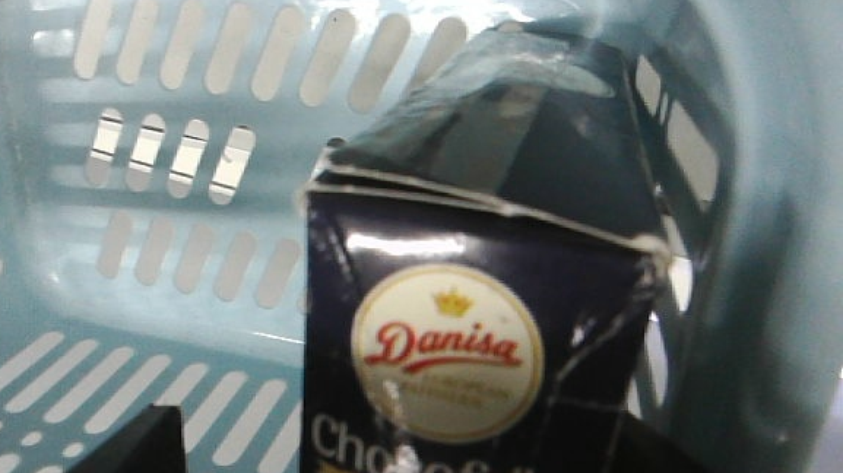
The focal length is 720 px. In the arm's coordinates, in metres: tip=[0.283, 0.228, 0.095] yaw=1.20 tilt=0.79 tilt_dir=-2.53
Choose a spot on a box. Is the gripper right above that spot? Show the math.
Box: pixel (487, 253)
Where the gripper would land: (375, 456)
Error right in the image ≈ 0.037 m
Error up in the image ≈ 0.032 m
Image right, in the arm's axes = (cos(yaw), sin(yaw)) = (cos(1.20), sin(1.20)) = (0.362, 0.932)
Image up, in the arm's axes = (-sin(yaw), cos(yaw)) = (-0.932, 0.362)
Move = error right * image right + error up * image up = 0.037 * (0.362, 0.932) + 0.032 * (-0.932, 0.362) = (-0.016, 0.046) m
New position = tip + move = (0.283, 0.228) + (-0.016, 0.046) = (0.267, 0.274) m
Distance to move = sqrt((-0.016)^2 + 0.046^2) = 0.049 m
Lined up (within 0.02 m)? 0.049 >= 0.02, so no
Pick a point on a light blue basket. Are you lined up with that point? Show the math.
Light blue basket: pixel (123, 111)
Where the gripper would land: (375, 456)
Error right in the image ≈ -0.164 m
Error up in the image ≈ 0.095 m
Image right, in the arm's axes = (cos(yaw), sin(yaw)) = (cos(1.20), sin(1.20)) = (0.362, 0.932)
Image up, in the arm's axes = (-sin(yaw), cos(yaw)) = (-0.932, 0.362)
Move = error right * image right + error up * image up = -0.164 * (0.362, 0.932) + 0.095 * (-0.932, 0.362) = (-0.148, -0.118) m
New position = tip + move = (0.283, 0.228) + (-0.148, -0.118) = (0.135, 0.110) m
Distance to move = sqrt((-0.148)^2 + (-0.118)^2) = 0.189 m
Lined up (within 0.02 m)? 0.189 >= 0.02, so no
